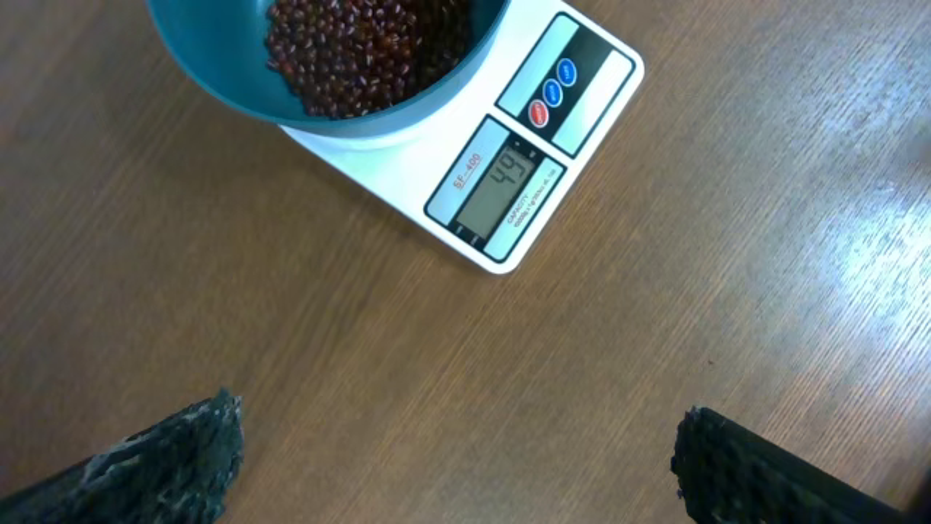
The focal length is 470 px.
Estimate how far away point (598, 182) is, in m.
0.28
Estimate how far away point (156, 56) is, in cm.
31.6
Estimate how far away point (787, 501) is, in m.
0.07
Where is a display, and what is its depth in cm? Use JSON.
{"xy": [512, 168], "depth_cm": 27.0}
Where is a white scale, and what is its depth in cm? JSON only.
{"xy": [473, 172], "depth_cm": 27.0}
